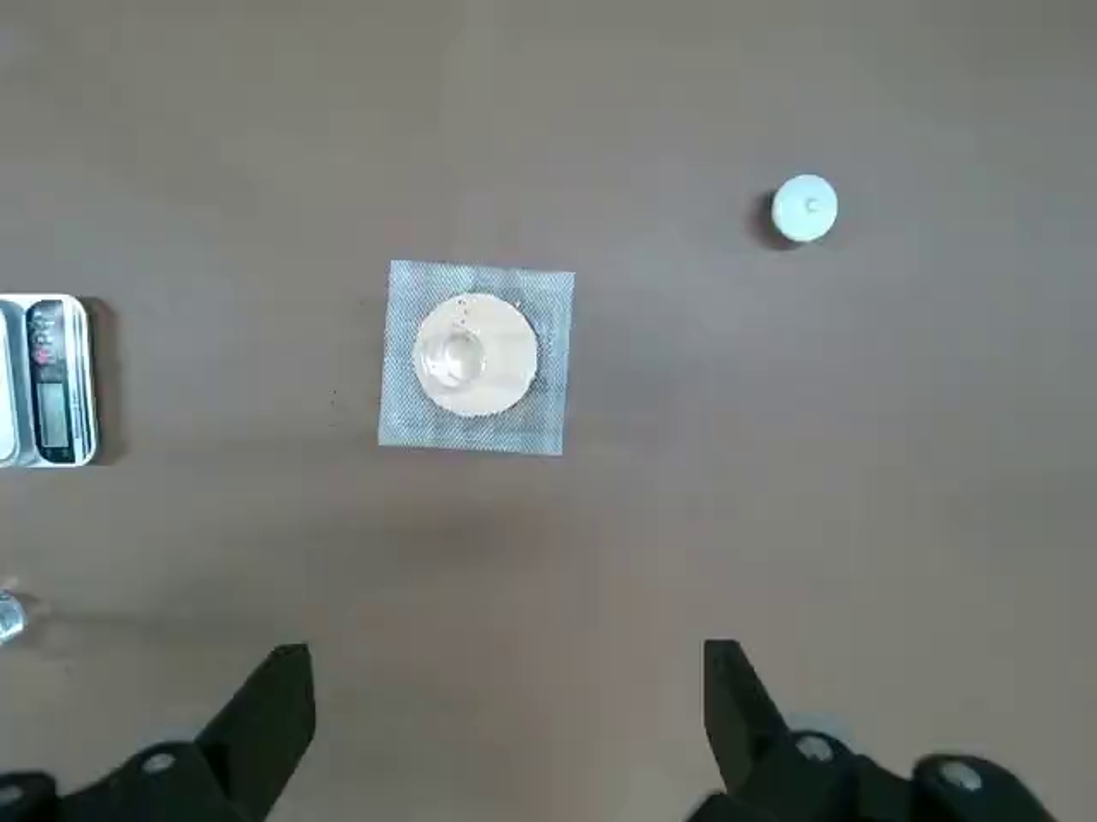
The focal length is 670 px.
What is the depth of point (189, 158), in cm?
56.5
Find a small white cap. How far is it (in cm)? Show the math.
Pixel: (806, 204)
Edges: (804, 175), (804, 242)
Apparent size = 242 - 175 = 67 px
True size ≈ 5.3 cm
Depth = focal length · true size / apparent size = 670 · 5.3 / 67 = 53.0 cm
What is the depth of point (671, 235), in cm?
56.3
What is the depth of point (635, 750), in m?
0.605
